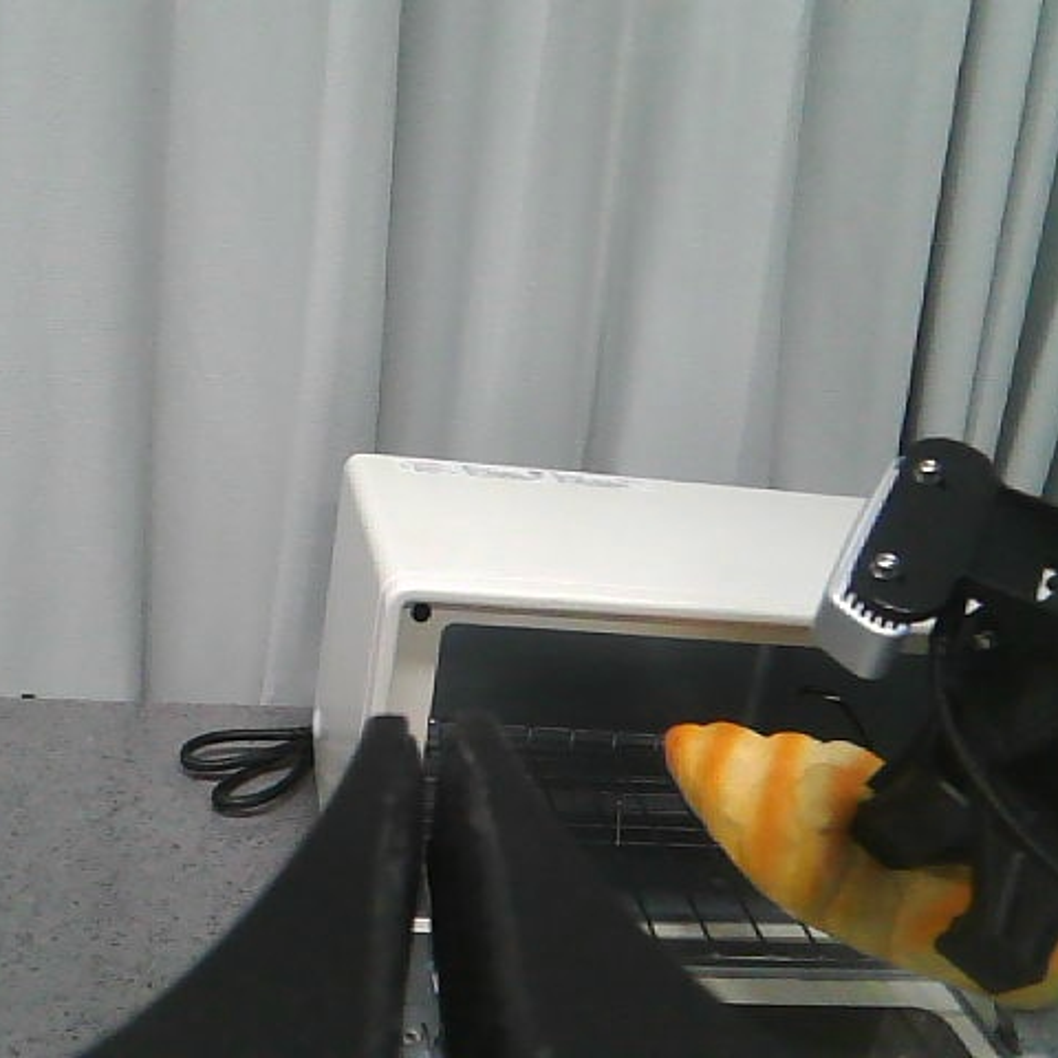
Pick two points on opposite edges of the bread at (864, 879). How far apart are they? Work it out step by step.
Actual size: about 11.3 cm
Opposite edges: (733, 723), (950, 981)
Apparent size = sqrt((950 - 733)^2 + (981 - 723)^2) = 337 px
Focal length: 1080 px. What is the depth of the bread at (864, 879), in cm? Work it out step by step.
Distance from the camera = focal length * actual size / apparent size = 1080 * 11.3 / 337 = 36.2 cm
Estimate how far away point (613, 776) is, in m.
0.633
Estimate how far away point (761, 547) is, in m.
0.519
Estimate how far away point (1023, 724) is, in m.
0.287
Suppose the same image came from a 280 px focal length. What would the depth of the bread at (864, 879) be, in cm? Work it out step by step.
Distance from the camera = focal length * actual size / apparent size = 280 * 11.3 / 337 = 9.4 cm
